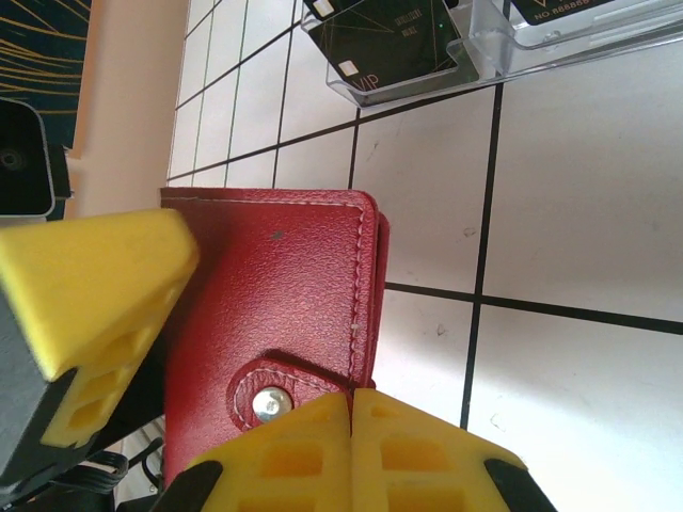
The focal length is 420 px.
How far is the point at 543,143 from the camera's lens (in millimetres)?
172

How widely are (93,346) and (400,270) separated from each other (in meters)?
0.164

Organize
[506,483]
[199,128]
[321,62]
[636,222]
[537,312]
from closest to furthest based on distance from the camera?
1. [506,483]
2. [636,222]
3. [537,312]
4. [321,62]
5. [199,128]

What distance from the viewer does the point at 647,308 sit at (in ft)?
0.454

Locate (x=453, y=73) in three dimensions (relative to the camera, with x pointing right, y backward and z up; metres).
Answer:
(0.053, -0.198, 0.089)

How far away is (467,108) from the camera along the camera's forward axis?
20.3 centimetres

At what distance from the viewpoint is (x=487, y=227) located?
0.619 ft

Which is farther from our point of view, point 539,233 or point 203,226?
point 539,233

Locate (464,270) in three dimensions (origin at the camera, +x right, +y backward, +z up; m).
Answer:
(0.057, -0.196, -0.005)

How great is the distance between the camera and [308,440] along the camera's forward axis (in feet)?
0.232

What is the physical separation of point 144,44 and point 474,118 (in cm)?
60.2

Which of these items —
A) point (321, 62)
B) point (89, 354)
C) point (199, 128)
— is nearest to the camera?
point (89, 354)

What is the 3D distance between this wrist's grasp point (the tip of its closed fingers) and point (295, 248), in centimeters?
4.1

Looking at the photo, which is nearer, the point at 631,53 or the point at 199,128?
the point at 631,53

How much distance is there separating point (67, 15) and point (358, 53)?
1.832ft

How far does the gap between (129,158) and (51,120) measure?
0.339 feet

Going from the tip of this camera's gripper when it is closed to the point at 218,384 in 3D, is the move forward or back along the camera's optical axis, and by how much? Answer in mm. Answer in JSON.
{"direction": "forward", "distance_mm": 25}

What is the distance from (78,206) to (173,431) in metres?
0.566

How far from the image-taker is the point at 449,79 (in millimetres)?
204

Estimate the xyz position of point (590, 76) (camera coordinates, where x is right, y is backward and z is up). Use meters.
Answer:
(0.096, -0.160, 0.071)

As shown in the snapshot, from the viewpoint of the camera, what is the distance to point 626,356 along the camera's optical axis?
142mm

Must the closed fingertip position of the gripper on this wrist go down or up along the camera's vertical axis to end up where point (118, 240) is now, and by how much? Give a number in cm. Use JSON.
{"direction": "up", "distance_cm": 3.9}

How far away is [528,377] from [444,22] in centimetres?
15.2

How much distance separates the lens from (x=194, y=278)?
0.120 m

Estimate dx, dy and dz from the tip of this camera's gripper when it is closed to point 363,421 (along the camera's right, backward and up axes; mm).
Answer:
(2, 18, 5)

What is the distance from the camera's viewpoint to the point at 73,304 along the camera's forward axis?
8.4 centimetres

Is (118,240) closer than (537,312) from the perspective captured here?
Yes
